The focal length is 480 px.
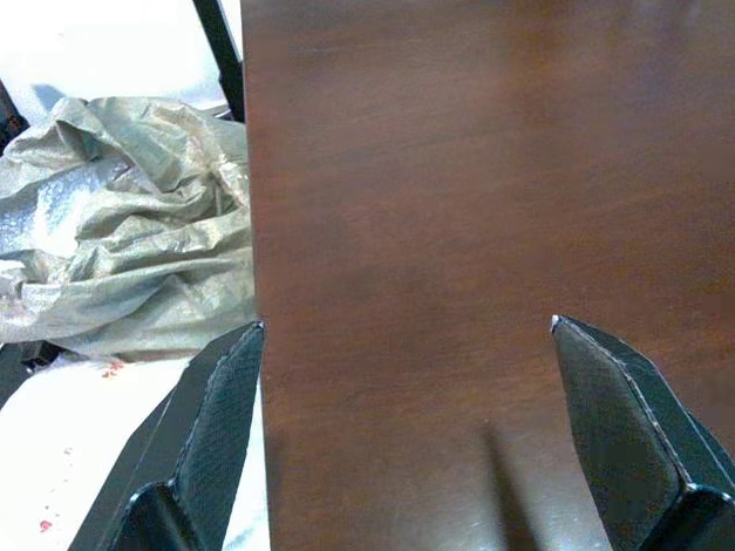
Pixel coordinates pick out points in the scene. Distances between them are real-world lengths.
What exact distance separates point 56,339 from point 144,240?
217mm

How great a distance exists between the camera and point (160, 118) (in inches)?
32.26

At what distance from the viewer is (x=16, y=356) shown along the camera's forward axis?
0.788 meters

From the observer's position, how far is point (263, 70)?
35.1 cm

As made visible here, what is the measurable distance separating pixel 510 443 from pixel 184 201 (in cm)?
66.1

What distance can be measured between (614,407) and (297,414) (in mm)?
113

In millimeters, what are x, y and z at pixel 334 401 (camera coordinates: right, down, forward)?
(-12, 44, 169)

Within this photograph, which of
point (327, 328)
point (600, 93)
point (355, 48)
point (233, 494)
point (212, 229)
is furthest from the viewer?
point (212, 229)

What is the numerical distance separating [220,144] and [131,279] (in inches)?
10.71

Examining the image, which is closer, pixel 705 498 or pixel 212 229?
pixel 705 498

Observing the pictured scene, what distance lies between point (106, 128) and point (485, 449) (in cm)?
81.8

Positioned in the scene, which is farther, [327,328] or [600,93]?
[600,93]

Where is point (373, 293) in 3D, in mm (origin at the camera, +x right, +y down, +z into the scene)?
(2, 7, 199)

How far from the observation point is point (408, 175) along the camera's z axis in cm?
24.8

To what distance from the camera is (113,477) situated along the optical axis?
0.215ft

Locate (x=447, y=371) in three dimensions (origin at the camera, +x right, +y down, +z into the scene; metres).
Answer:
(0.028, 0.034, 0.171)

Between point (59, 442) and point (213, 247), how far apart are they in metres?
0.337

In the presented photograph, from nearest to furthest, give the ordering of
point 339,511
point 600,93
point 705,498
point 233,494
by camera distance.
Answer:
point 705,498, point 233,494, point 339,511, point 600,93

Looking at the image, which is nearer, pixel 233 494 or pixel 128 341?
pixel 233 494

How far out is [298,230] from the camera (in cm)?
23.4

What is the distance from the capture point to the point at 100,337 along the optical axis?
717mm

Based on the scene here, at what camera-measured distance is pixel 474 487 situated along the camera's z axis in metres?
0.143

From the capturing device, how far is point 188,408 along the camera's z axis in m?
0.075
